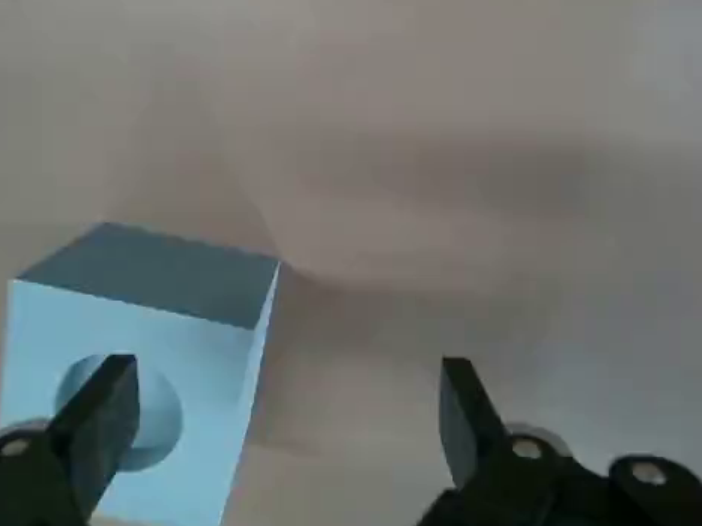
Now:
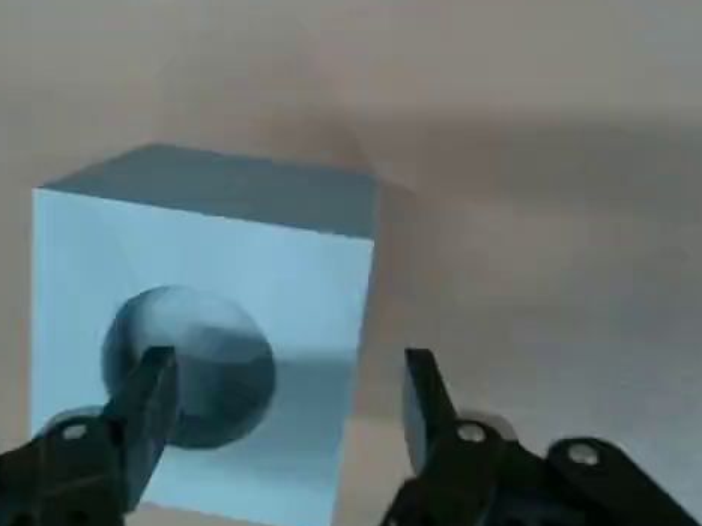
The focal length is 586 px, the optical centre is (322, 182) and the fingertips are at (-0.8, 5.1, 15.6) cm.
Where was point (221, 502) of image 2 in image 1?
[139, 511]
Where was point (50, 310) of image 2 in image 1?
[16, 367]
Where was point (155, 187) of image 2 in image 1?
[103, 275]
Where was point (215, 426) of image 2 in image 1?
[138, 454]
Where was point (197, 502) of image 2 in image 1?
[120, 512]
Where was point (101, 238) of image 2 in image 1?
[60, 317]
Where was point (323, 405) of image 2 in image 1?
[221, 441]
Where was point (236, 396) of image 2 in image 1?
[155, 432]
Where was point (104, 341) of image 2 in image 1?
[56, 391]
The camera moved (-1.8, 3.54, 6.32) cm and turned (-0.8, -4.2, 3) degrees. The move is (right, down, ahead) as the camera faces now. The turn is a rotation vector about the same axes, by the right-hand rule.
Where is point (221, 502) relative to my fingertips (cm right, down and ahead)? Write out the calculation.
Same point in image 1: (139, 511)
Lens distortion: small
Without the rotation = (139, 511) rotated by (0.8, 4.2, -3) degrees = (203, 502)
Shift in x = 203 − 221 = -18 px
Pixels from centre = 203 − 322 = -119 px
Depth = (focal length × move right − pixels from centre × move ahead) / shift = (586 × (-1.8) − (-119) × 6.32) / (-18) = (-1054.8 − (-752.08)) / (-18) = -302.72 / (-18) = 16.8 cm
Right of the camera = (x − centre x) × depth / focal length = (221 − 322) × 16.8 / 586 = -2.9 cm
Down from the camera = (y − centre y) × depth / focal length = (502 − 182) × 16.8 / 586 = 9.2 cm
Offset = (right, down, depth) − fingertips = (-2.9, 9.2, 16.8) − (-0.8, 5.1, 15.6) = (-2.1, 4.1, 1.2) cm
Would the fingertips close on that exact spot? no
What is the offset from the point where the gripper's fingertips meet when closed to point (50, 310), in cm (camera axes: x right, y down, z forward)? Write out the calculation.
Same point in image 1: (16, 367)
Lens distortion: small
Without the rotation = (16, 367) rotated by (0.8, 4.2, -3) degrees = (79, 366)
Shift in y = 366 − 310 = 56 px
Pixels from centre = 366 − 182 = 184 px
Depth = (focal length × move down − pixels from centre × move ahead) / shift = (586 × 3.54 − 184 × 6.32) / 56 = (2074.44 − 1162.88) / 56 = 911.56 / 56 = 16.3 cm
Right of the camera = (x − centre x) × depth / focal length = (50 − 322) × 16.3 / 586 = -7.6 cm
Down from the camera = (y − centre y) × depth / focal length = (310 − 182) × 16.3 / 586 = 3.6 cm
Offset = (right, down, depth) − fingertips = (-7.6, 3.6, 16.3) − (-0.8, 5.1, 15.6) = (-6.8, -1.5, 0.7) cm
Would the fingertips close on that exact spot? no
